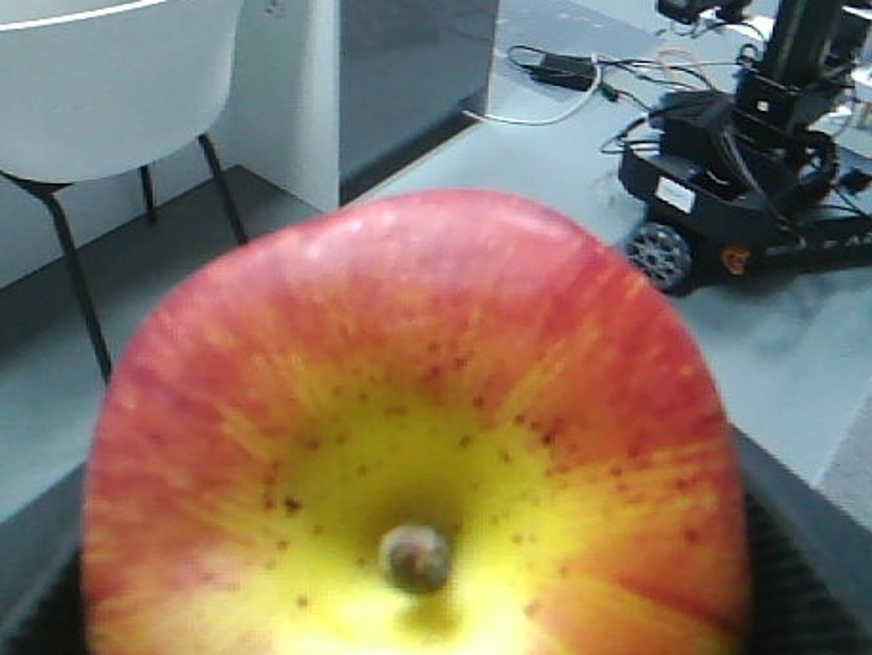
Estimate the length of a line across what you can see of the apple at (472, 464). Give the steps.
Actual size ≈ 6.0 cm
Endpoints: (88, 464), (735, 464)
Size in the image = 735 - 88 = 647 px
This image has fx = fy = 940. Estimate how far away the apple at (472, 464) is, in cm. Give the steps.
Depth = focal length * actual size / size in the image = 940 * 6.0 / 647 = 8.7 cm
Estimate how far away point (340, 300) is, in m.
0.089
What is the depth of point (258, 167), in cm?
228.4
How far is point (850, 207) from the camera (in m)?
2.088
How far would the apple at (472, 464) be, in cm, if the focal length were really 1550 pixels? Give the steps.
Depth = focal length * actual size / size in the image = 1550 * 6.0 / 647 = 14.4 cm
